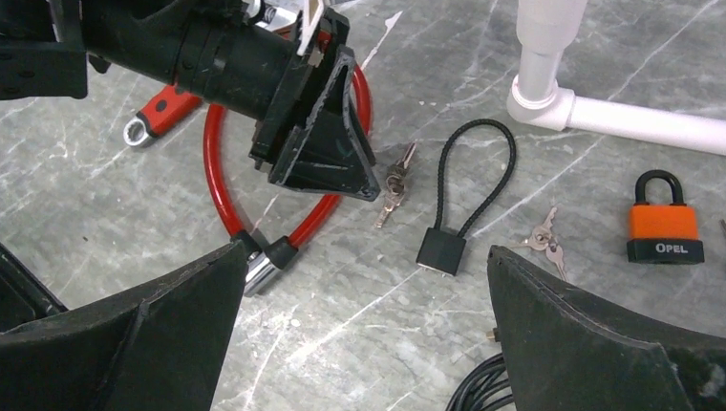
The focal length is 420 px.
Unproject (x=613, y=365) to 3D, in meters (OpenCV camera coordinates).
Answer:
(0.041, 0.026, 0.066)

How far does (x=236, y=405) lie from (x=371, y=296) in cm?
15.5

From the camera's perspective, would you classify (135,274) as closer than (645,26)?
No

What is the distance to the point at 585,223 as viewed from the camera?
0.33 metres

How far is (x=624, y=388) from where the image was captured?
0.206ft

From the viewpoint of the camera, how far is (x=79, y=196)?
17.92 inches

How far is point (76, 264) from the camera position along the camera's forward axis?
0.44 m

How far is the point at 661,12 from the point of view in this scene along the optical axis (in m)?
0.34

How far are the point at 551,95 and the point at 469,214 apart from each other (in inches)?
4.48

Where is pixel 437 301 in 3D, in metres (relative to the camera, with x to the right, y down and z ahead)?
(0.063, 0.080, 0.343)

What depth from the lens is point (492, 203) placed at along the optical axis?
13.65 inches

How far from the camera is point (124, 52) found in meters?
0.23

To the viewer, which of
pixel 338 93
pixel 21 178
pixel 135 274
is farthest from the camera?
pixel 21 178

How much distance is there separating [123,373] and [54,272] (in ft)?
1.50

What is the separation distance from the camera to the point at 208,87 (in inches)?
9.81

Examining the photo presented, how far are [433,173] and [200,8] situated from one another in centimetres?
21.8

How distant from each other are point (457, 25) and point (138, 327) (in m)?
0.38

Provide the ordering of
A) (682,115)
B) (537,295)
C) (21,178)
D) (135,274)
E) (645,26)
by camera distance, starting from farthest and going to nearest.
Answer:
(21,178) > (135,274) > (645,26) > (682,115) > (537,295)

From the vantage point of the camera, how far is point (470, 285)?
1.112 feet

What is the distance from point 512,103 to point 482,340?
0.624 feet

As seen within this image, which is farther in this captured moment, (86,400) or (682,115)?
(682,115)

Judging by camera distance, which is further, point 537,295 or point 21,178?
point 21,178

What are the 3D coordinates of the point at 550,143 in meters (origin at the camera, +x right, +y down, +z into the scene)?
(0.159, -0.052, 0.343)
